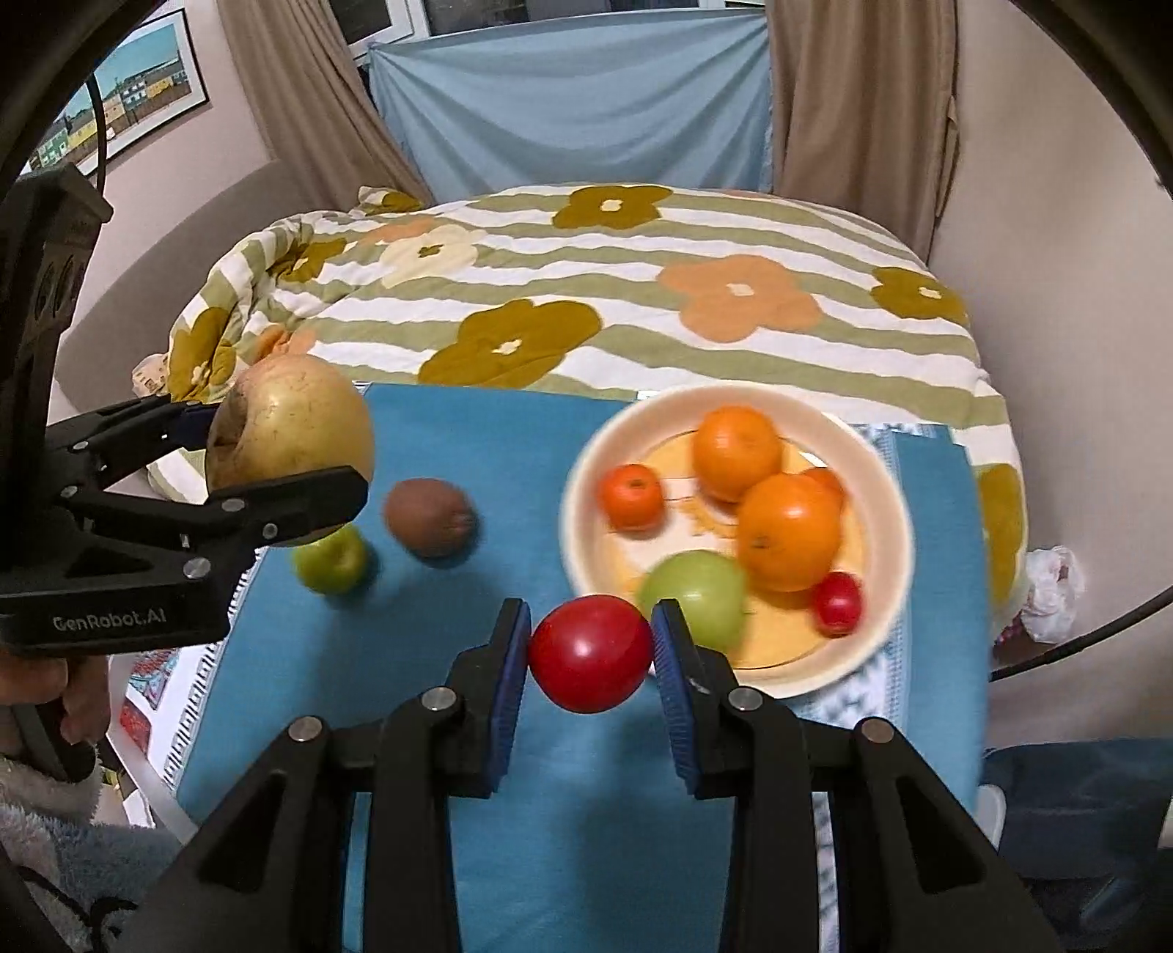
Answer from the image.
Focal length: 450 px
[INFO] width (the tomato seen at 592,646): 3.3 centimetres
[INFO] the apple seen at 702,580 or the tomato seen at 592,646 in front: the tomato
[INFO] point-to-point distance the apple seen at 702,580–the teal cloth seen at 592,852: 15.0 centimetres
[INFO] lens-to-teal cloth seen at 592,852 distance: 17.6 centimetres
